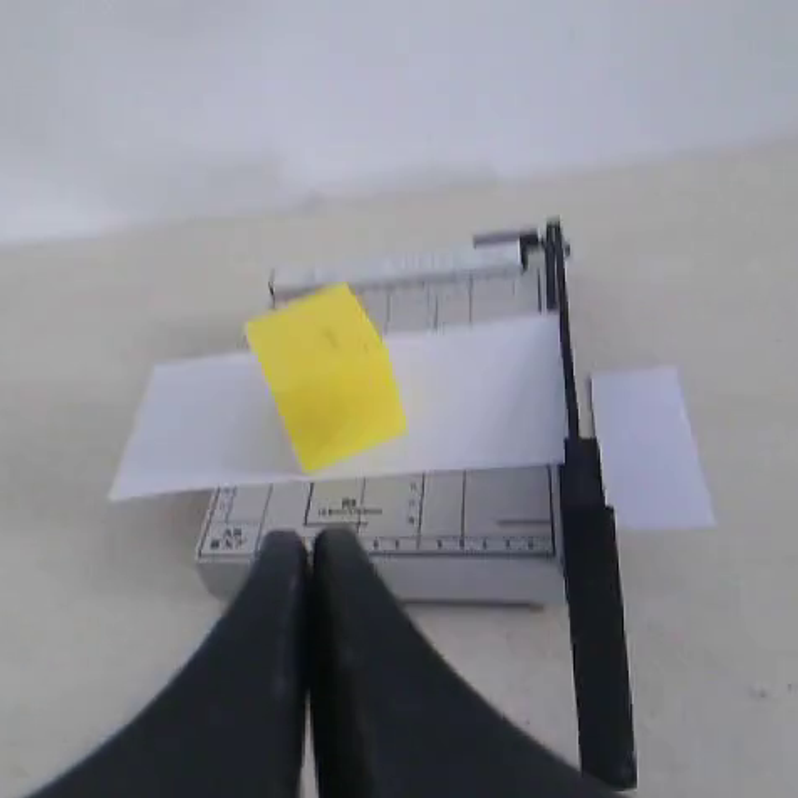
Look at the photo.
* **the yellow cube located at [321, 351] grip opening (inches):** 2.3
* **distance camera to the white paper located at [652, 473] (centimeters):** 41.7
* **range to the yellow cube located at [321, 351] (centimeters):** 40.0
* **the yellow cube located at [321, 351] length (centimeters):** 8.4
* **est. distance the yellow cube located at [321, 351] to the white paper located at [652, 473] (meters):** 0.178
